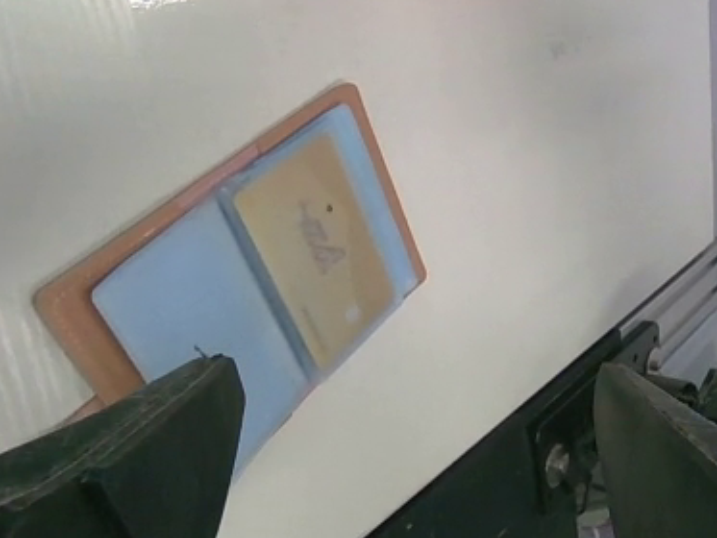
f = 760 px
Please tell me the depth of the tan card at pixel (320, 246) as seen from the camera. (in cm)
I'd estimate 32.1 cm.
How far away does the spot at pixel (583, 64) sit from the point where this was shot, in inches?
About 19.0 in.
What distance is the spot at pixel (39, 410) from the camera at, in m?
0.246 m from the camera.
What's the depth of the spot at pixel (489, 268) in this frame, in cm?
It's about 42.2 cm away.
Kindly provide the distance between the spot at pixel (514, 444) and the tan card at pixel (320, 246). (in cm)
Somewhere around 21.0 cm.
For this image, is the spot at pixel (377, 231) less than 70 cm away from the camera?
yes
